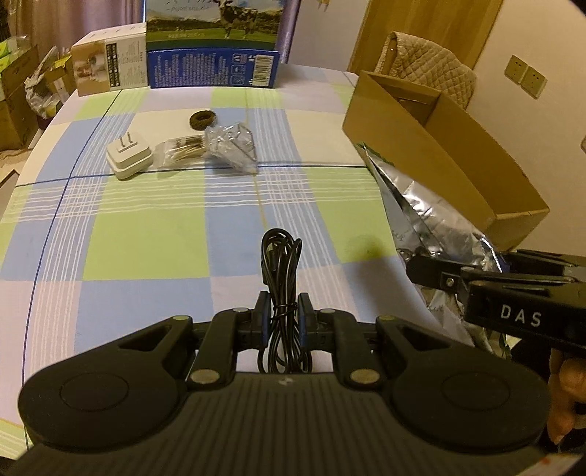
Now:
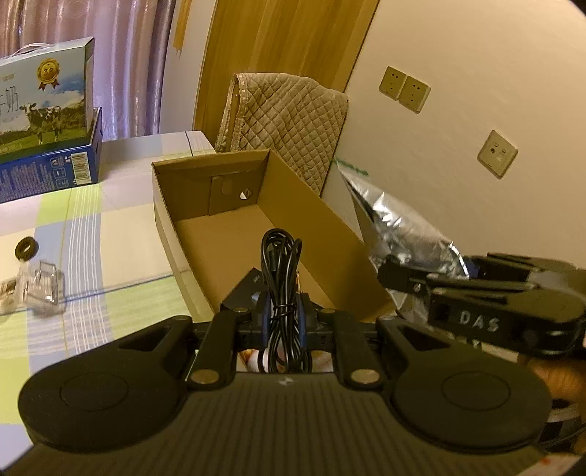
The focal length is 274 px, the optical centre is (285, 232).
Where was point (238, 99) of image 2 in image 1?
[394, 53]
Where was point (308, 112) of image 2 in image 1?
[446, 79]
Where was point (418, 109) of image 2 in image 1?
[536, 95]
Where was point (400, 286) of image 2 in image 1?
moved
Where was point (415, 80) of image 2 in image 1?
[534, 70]
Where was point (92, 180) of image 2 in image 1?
[269, 85]
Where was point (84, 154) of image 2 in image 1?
[270, 58]
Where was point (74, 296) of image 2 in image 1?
[268, 163]
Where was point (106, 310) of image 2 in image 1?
[307, 179]
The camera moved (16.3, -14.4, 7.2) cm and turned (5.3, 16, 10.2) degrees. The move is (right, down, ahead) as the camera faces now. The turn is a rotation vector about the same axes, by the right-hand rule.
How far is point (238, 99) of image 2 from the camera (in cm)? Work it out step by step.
Match in image 1: (394, 53)
Lens distortion: too large to triangulate
Estimated depth: about 66.9 cm
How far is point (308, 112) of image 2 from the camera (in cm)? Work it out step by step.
Match in image 1: (446, 79)
Lens distortion: too large to triangulate
Estimated depth: about 79.1 cm
